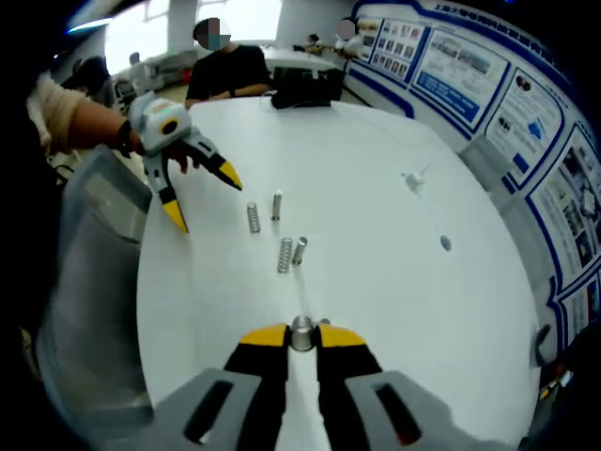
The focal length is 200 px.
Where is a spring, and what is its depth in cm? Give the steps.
Location: (285, 258)
Edge pixels: (282, 273), (288, 238)
Apparent span = sqrt((288 - 282)^2 + (273 - 238)^2) = 36 px
True span ≈ 5.3 cm
Depth = focal length * true span / apparent span = 200 * 5.3 / 36 = 29.4 cm
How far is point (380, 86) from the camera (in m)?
2.40
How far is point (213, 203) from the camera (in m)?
0.31
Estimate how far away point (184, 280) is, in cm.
23.6
